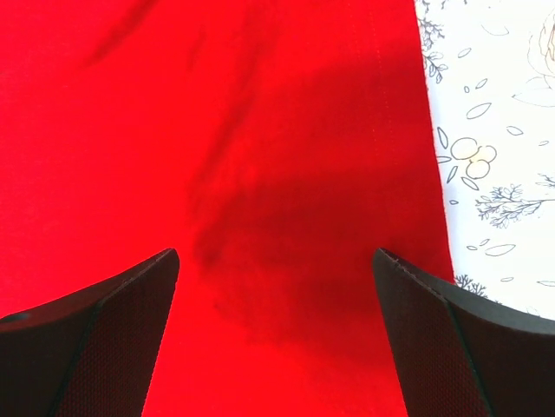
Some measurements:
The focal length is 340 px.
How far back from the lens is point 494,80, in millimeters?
From the lens, point 494,80 is about 121 millimeters away.

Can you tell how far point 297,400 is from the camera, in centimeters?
The distance between the lens and point 297,400 is 18.0 centimeters.

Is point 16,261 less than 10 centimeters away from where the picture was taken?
Nope

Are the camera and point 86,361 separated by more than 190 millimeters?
Nope

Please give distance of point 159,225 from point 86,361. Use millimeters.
The distance from point 159,225 to point 86,361 is 102 millimeters.

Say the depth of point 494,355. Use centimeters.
From the viewpoint of this photo, point 494,355 is 6.5 centimeters away.

